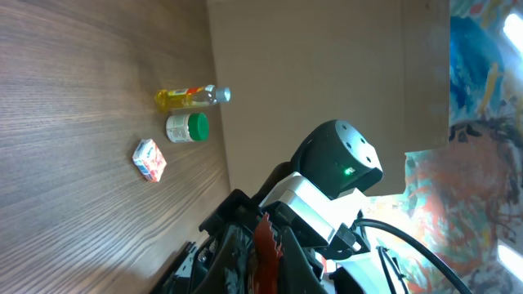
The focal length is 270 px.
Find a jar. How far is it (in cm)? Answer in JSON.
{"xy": [188, 127], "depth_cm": 60.5}
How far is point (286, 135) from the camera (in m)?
0.986
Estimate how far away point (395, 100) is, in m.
0.905
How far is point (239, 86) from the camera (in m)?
0.974
